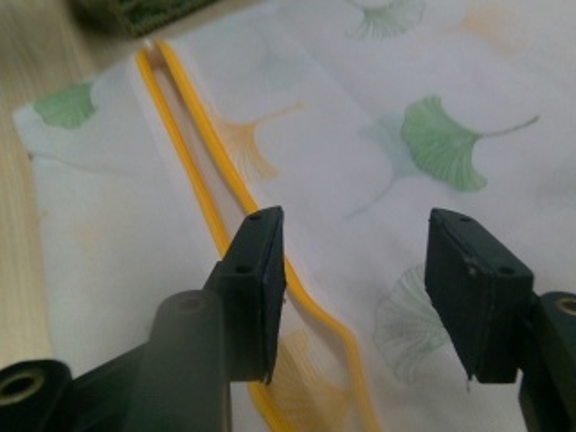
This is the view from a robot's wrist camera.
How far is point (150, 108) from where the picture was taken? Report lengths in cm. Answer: 21.6 cm.
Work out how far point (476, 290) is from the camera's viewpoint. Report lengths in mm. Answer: 71 mm.
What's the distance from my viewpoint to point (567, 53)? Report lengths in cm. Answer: 18.4 cm.
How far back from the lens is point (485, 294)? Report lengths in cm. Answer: 6.8 cm.
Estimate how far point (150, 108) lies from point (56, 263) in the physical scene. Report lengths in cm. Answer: 9.0 cm.
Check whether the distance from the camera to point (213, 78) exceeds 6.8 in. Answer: Yes.
